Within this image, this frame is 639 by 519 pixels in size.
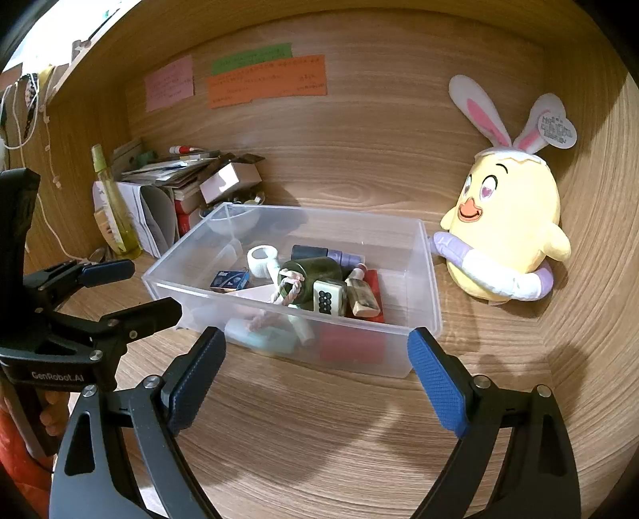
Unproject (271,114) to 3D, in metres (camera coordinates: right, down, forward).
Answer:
(-0.066, -0.230, 0.323)

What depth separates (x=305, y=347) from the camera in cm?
19.0

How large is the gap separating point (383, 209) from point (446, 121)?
168 millimetres

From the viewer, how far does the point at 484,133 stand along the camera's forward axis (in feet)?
0.75

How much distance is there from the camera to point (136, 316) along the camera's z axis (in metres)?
0.11

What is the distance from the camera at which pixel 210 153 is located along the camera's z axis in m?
0.37

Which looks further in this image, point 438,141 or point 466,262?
point 438,141

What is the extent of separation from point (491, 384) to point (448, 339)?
173mm

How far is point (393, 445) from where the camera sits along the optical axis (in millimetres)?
144

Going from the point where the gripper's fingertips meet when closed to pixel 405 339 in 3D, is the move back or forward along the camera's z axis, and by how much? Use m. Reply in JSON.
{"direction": "forward", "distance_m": 0.021}

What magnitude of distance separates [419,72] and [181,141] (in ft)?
1.40

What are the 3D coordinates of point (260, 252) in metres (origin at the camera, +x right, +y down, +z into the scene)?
(-0.069, -0.016, 0.310)

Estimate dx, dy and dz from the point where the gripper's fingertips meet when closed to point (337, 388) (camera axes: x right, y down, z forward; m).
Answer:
(0.018, 0.068, 0.060)

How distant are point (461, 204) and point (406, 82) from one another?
6.91 inches

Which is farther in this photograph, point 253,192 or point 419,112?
point 253,192

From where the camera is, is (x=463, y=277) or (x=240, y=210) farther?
(x=240, y=210)

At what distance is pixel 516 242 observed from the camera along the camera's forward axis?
172 mm

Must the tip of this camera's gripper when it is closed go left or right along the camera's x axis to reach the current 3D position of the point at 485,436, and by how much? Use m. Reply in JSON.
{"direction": "right", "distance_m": 0.047}

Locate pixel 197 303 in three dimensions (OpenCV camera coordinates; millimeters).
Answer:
(-101, 33, 194)

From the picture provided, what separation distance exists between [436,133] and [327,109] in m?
0.15

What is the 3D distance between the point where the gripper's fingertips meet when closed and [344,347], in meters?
0.06

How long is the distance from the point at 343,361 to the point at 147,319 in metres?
0.15

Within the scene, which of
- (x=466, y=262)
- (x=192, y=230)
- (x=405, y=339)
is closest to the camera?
(x=405, y=339)

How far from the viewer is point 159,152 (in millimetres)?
411

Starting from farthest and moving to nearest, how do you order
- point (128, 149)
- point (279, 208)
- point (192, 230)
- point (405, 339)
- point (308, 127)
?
1. point (128, 149)
2. point (308, 127)
3. point (279, 208)
4. point (192, 230)
5. point (405, 339)

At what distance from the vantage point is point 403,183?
33.0 cm

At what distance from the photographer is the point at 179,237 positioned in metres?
0.37
